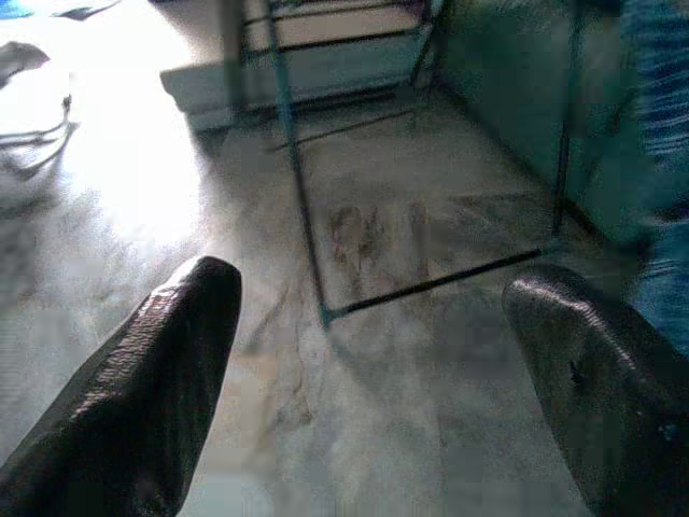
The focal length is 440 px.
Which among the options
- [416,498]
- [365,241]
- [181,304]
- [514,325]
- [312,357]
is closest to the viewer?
[181,304]

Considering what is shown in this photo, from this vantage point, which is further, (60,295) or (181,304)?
(60,295)

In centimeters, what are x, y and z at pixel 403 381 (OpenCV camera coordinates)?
(9.3, 21.1, 75.6)

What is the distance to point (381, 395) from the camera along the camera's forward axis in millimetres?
738

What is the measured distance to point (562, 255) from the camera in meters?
0.95

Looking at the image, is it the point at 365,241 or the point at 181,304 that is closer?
the point at 181,304

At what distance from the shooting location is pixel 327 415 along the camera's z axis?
2.345ft

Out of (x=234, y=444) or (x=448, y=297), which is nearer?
(x=234, y=444)

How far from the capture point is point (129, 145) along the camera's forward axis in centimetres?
120.8

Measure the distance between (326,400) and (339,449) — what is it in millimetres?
84

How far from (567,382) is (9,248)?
3.782 feet

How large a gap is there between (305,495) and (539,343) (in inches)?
25.31

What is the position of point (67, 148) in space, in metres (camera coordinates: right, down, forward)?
(-0.770, -0.304, 1.194)

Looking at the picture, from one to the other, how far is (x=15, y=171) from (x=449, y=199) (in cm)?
101.7

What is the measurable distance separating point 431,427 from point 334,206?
0.55 metres

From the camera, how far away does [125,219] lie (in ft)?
3.30

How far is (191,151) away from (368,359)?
77.9 cm

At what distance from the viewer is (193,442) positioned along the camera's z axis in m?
0.07

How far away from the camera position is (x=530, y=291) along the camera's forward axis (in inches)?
3.60

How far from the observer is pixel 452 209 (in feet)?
3.45

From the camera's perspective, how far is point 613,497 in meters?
0.07

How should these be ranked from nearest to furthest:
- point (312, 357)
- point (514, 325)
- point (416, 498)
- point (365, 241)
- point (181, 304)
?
point (181, 304), point (514, 325), point (416, 498), point (312, 357), point (365, 241)

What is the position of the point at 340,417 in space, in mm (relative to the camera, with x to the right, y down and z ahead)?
(-13, 256, 712)
